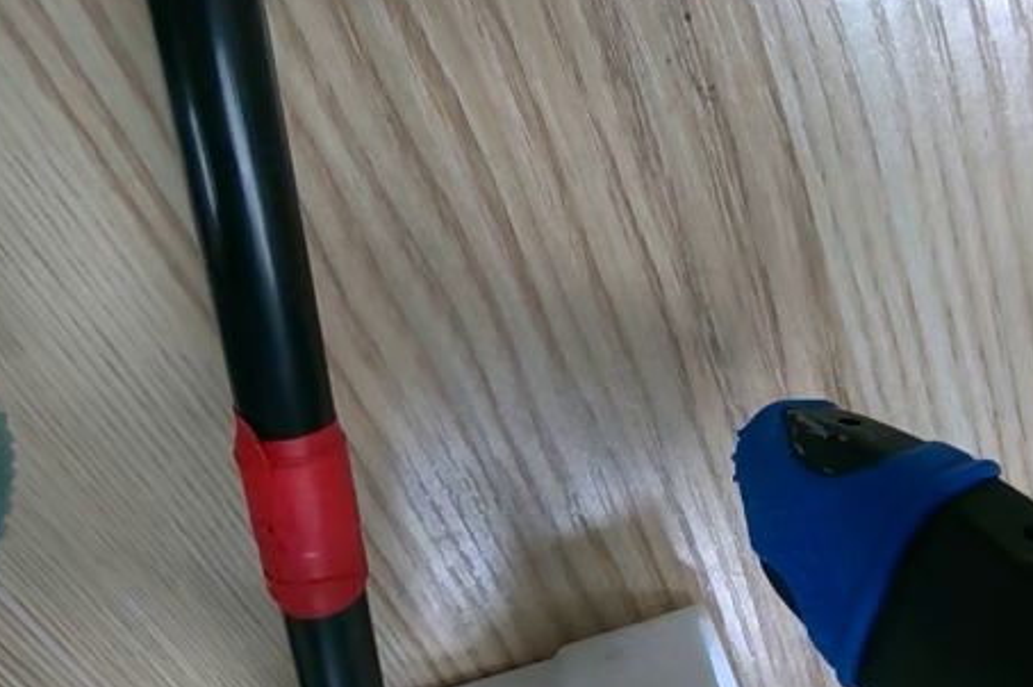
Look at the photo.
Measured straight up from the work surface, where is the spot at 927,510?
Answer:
Its height is 2.0 inches.
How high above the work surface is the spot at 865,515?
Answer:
Its height is 1.8 inches.
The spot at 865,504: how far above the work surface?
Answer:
Its height is 1.8 inches.
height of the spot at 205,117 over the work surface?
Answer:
It's 0.9 inches up.
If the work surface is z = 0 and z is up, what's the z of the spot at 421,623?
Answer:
It's 0.0 inches up.
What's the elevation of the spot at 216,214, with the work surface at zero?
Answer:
Its height is 0.9 inches.
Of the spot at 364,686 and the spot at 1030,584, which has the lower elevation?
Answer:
It's the spot at 364,686.
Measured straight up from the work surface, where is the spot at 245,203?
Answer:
It's 0.9 inches up.
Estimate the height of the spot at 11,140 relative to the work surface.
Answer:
Its height is 0.0 inches.
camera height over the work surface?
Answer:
It's 4.6 inches up.
